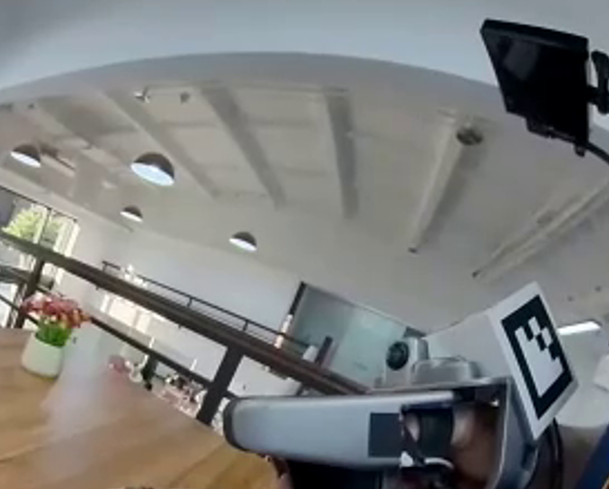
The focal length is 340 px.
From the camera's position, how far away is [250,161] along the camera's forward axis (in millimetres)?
5606

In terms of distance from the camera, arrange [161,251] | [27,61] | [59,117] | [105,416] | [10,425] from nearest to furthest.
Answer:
[10,425] < [105,416] < [27,61] < [59,117] < [161,251]

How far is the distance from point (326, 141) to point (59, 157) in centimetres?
472.1

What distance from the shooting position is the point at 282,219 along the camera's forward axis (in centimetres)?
695.5

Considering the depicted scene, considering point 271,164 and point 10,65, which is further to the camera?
point 271,164

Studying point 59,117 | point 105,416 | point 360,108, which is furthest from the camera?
point 59,117

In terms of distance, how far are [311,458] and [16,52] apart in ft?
12.077

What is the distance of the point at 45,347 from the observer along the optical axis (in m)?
0.554

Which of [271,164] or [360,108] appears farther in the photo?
[271,164]

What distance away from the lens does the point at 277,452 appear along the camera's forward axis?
5.00 inches

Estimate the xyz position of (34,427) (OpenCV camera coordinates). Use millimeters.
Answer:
(-405, 286, 357)

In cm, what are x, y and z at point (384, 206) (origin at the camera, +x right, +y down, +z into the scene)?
(135.3, -64.2, 624.6)

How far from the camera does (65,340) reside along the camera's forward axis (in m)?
0.604

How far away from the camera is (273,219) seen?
690.8 centimetres

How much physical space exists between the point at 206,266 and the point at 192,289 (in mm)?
536

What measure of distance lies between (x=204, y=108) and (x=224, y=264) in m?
3.174

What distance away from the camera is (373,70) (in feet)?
4.958

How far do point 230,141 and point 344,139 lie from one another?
5.572 ft

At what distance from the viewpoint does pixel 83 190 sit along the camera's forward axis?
226.07 inches

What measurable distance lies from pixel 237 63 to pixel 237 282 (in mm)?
5355

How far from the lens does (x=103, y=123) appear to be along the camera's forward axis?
5.115 metres

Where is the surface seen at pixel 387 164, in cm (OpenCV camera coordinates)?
(115.8, -110.4, 512.3)

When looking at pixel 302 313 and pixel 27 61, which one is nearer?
pixel 27 61
